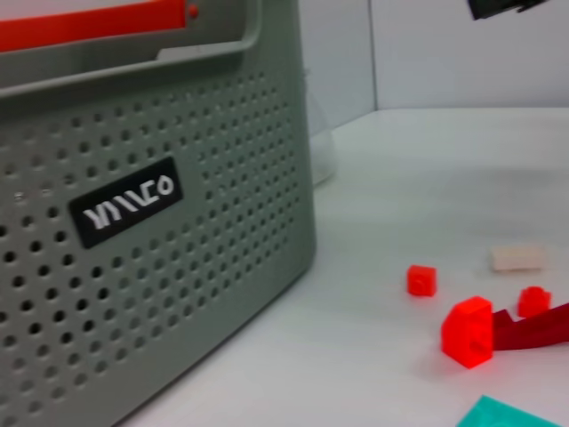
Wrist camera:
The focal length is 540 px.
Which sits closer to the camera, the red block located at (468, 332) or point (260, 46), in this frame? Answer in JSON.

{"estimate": "red block located at (468, 332)"}

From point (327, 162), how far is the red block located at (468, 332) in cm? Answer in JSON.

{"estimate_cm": 34.5}

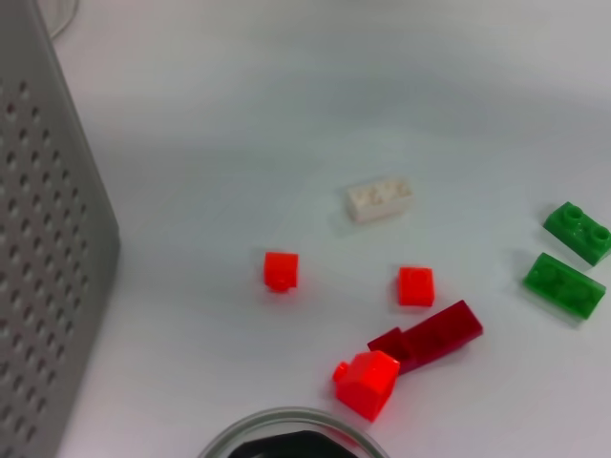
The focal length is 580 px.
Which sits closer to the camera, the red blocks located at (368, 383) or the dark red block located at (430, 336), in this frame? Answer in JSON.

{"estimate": "red blocks"}

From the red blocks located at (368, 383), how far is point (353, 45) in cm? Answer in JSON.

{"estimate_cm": 25.3}

